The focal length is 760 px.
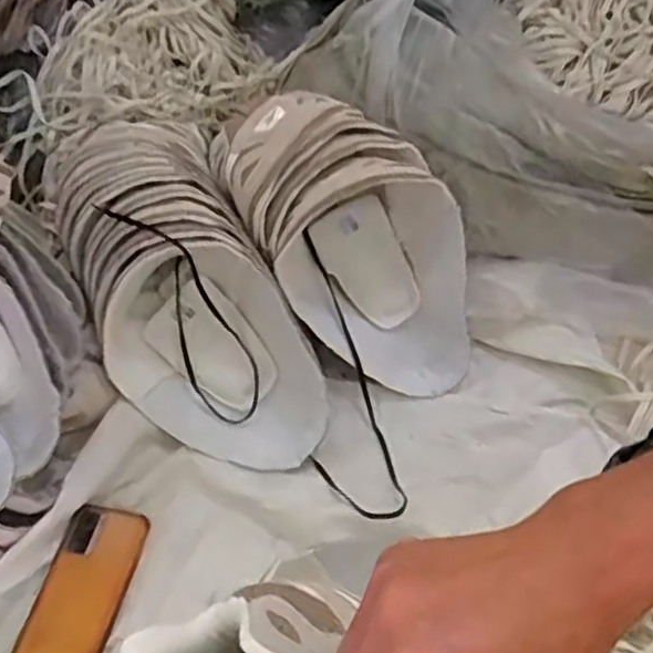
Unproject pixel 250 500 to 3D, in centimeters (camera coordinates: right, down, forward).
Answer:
(-7.4, 17.0, 75.0)

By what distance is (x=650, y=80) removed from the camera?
2.777ft

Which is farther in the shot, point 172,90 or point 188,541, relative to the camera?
point 172,90

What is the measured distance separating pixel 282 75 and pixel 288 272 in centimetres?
36.9

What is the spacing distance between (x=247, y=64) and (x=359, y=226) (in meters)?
0.348

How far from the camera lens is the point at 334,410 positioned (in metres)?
0.812

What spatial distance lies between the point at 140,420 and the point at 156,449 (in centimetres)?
4.5

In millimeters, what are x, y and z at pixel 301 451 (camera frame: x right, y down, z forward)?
(-25, 125, 771)

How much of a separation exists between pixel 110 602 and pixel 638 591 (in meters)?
0.590

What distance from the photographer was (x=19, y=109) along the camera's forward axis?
0.992 m

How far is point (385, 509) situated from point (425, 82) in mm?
460

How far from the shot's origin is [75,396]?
29.52 inches

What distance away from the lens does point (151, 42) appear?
1010 millimetres

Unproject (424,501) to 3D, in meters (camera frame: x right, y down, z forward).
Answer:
(0.094, 0.168, 0.735)

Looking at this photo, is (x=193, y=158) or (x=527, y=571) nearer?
(x=527, y=571)

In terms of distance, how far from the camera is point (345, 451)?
2.568ft

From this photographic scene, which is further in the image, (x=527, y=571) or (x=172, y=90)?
(x=172, y=90)

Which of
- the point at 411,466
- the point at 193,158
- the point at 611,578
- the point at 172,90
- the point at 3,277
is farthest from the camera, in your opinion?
the point at 172,90

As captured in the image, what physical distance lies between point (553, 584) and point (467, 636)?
3.4cm

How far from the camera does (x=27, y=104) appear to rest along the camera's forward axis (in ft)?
3.251

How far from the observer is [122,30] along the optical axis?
969mm

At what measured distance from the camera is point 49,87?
97.7cm

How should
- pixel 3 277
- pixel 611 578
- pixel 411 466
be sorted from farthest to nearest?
pixel 411 466, pixel 3 277, pixel 611 578
